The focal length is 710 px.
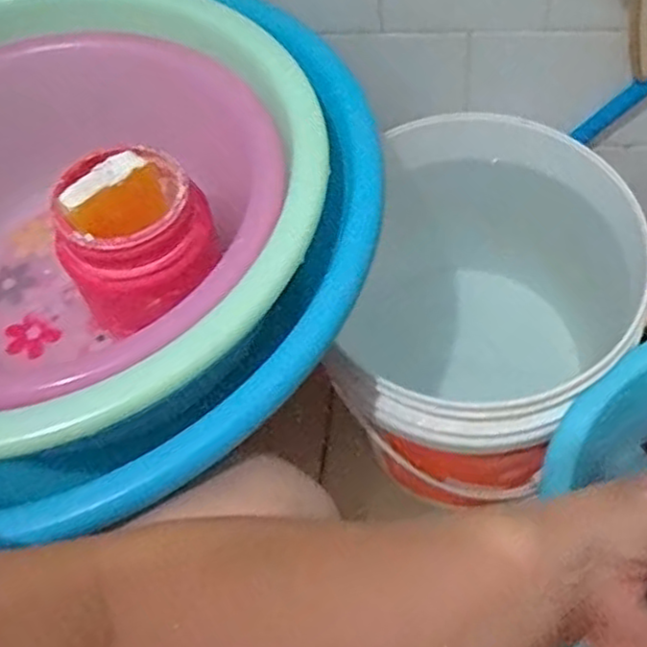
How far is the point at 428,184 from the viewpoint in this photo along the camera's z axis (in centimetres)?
72.3

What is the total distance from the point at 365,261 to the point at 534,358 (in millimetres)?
447

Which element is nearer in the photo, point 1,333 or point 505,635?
point 505,635

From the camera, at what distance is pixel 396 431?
0.604 metres

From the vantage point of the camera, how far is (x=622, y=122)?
673 mm

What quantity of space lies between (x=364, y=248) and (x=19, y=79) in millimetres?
305

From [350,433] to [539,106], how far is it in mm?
479

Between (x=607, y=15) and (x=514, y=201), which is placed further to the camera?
(x=514, y=201)

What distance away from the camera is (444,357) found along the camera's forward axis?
854 millimetres

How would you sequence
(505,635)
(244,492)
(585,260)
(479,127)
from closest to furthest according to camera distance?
(505,635)
(244,492)
(479,127)
(585,260)

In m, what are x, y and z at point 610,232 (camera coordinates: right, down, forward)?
(0.303, -0.095, 0.716)

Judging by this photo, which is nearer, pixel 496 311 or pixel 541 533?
pixel 541 533

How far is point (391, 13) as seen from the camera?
611mm

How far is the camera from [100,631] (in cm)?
30.8

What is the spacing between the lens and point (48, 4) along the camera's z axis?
54.1 centimetres

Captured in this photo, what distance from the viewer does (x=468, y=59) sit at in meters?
0.638

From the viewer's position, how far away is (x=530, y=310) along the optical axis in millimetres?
803

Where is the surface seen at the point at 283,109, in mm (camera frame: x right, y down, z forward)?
(-27, -149, 482)

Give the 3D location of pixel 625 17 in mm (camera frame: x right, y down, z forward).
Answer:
(270, -272, 576)

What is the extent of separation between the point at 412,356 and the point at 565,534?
0.554 metres

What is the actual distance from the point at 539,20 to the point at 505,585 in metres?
0.481

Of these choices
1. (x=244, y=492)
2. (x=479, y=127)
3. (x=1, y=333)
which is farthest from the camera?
(x=479, y=127)

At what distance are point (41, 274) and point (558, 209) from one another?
0.490m
